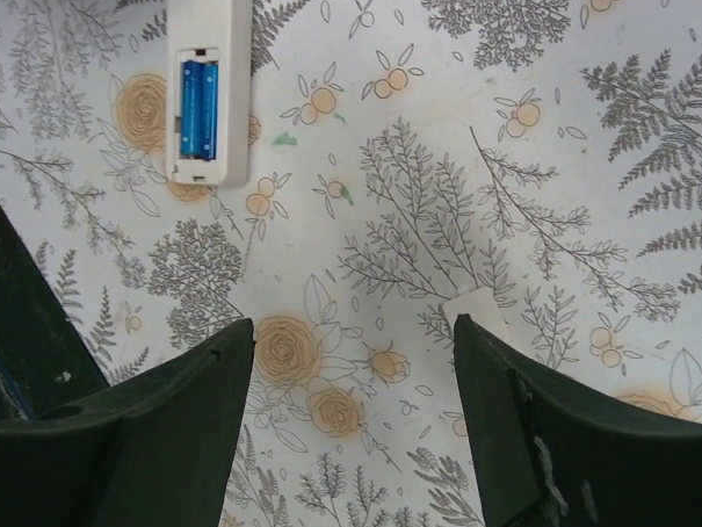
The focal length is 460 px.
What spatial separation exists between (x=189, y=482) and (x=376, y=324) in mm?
142

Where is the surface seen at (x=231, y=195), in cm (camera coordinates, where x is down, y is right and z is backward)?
(-3.5, -6.2, -23.8)

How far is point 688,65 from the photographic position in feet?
0.604

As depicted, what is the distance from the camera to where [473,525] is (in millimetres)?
225

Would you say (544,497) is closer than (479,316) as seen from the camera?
Yes

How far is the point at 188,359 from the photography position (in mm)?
106

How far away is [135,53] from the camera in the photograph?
24.3cm

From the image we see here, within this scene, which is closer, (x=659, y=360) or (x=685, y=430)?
(x=685, y=430)

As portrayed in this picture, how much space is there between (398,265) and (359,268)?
20 millimetres

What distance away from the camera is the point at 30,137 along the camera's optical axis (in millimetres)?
264

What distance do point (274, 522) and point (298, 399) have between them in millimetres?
76

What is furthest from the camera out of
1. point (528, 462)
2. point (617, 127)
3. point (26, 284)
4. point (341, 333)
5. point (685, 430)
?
point (26, 284)

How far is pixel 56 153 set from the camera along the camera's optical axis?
0.261 m

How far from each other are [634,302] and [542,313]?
0.039 meters

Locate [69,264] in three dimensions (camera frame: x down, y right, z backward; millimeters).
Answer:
(0, -165, -267)

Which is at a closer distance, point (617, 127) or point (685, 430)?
point (685, 430)

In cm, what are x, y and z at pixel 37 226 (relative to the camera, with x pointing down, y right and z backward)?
(-2.1, -18.5, -26.9)

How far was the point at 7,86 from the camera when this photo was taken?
0.264 m

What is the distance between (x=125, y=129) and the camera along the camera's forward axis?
0.816 feet

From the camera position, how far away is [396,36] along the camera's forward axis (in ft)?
0.690

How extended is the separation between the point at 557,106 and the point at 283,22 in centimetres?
13.4

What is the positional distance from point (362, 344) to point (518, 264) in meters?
0.084

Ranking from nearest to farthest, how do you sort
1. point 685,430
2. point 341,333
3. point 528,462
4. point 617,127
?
point 685,430 < point 528,462 < point 617,127 < point 341,333
